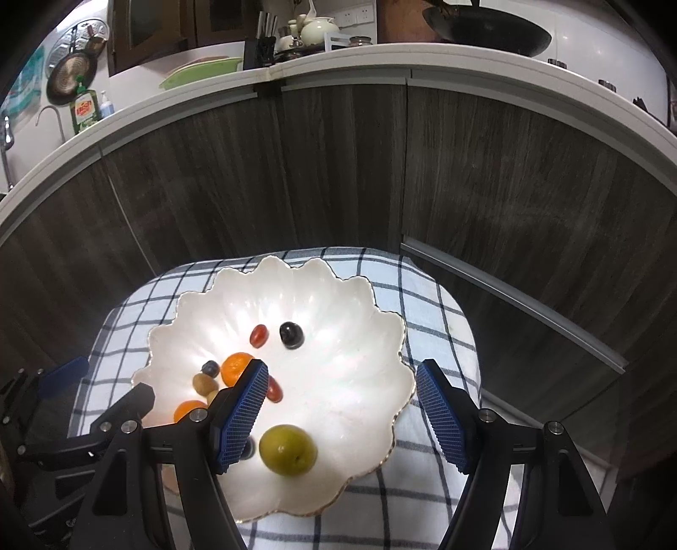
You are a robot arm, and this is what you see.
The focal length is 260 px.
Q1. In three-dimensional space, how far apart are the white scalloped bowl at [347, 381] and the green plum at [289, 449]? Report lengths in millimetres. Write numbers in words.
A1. One hundred five millimetres.

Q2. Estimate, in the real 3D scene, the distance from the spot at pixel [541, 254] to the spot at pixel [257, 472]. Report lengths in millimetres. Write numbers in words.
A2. Four hundred ninety-one millimetres.

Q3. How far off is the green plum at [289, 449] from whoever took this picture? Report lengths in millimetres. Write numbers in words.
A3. One hundred seventy-six millimetres.

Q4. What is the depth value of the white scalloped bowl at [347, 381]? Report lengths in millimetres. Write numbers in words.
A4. Two hundred sixty-four millimetres.

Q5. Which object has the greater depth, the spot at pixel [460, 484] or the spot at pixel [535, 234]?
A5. The spot at pixel [535, 234].

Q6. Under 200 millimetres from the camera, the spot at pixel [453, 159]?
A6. No.

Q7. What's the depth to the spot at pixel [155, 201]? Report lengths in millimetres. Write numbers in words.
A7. Four hundred forty-seven millimetres.

